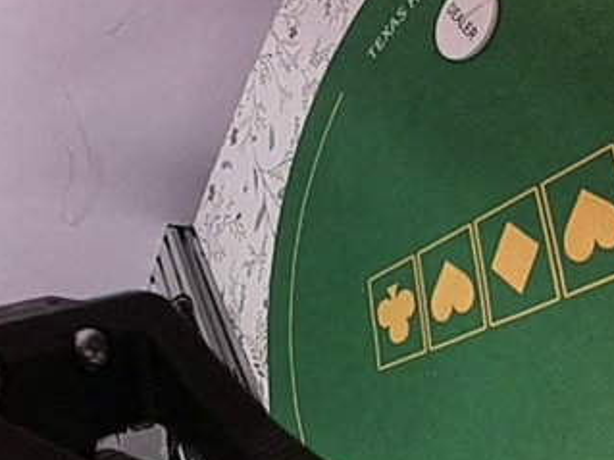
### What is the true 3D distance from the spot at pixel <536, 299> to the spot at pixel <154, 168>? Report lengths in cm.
My estimate is 51.6 cm.

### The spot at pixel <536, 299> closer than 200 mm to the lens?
no

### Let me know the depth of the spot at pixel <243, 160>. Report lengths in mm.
593 mm, roughly.

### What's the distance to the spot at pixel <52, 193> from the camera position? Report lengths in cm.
Estimated at 67.9 cm.

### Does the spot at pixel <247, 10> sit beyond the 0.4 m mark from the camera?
yes

